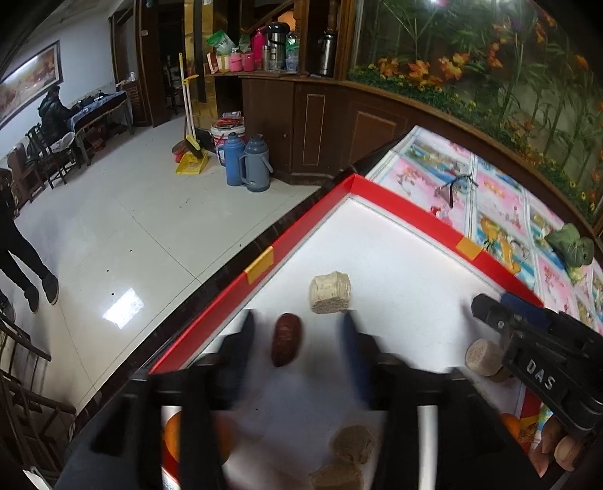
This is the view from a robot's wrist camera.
> Let me check the distance from the red-rimmed tray located at x=260, y=260 to the dark red date located at x=286, y=339.
~0.05 meters.
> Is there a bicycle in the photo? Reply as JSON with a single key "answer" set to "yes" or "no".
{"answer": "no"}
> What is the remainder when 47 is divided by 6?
The remainder is 5.
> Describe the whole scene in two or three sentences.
A black gripper hovers over a white surface with a red rim, which holds a wrinkled dark red item and some beige chunks. Behind it is a room with a shiny tiled floor, wooden cabinets, flasks and cleaning tools. A planted display with orange flowers fills the upper right, and a person in dark trousers is partly visible at the left.
> How far from the surface at x=172, y=199 is the beige chunk located at x=329, y=292?
~1.61 meters.
> Depth-wise, the surface at x=334, y=312 or the dark red date located at x=286, y=339: which comes first?
The dark red date located at x=286, y=339.
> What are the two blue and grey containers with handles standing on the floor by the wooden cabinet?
Thermos flasks
> Is the beige chunk located at x=329, y=292 more distant from the camera than 0.1 meters?
Yes.
